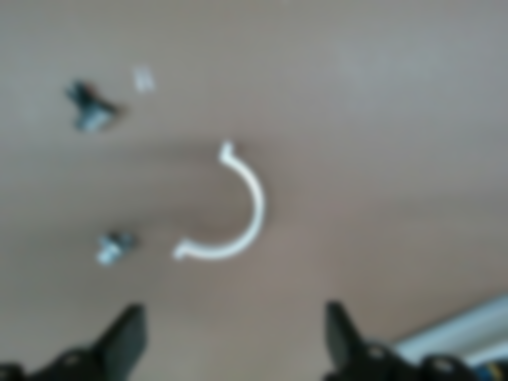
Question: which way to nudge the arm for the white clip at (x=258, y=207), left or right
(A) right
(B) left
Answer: A

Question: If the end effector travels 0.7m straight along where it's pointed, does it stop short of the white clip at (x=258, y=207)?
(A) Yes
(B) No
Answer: B

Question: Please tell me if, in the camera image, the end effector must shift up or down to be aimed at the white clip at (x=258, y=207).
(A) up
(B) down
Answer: A

